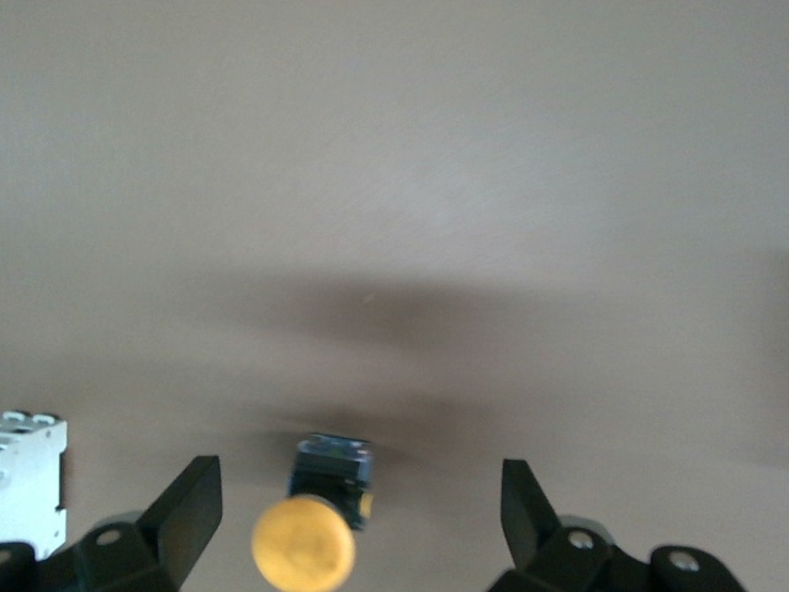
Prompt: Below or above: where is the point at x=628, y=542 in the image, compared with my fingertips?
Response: In the image, the point at x=628, y=542 is below the fingertips.

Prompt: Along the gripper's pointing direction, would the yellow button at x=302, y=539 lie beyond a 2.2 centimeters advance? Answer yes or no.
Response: No

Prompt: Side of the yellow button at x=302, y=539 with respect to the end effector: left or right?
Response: The yellow button at x=302, y=539? left.

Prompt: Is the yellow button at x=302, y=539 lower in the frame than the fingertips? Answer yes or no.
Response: Yes.

